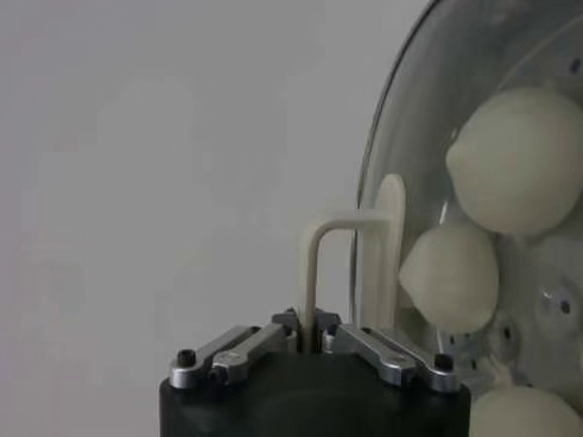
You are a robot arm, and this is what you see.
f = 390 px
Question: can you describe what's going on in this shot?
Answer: a dark gripper with metal linkages is at the bottom, with a bent off-white piece up against the rim of a round, see-through container. inside the container are some pale, rounded bun-like items sitting on a surface with small holes. the left side is just a plain light grey surface.

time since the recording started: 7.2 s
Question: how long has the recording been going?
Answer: it's been going for 7.2 seconds.

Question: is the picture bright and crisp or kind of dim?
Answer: it's fairly dim and a bit soft, with muted grey tones.

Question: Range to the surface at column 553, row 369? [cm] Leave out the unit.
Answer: 20.0

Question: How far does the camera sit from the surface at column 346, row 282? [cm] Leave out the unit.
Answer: 48.6

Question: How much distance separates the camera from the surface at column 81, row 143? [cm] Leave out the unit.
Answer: 42.5

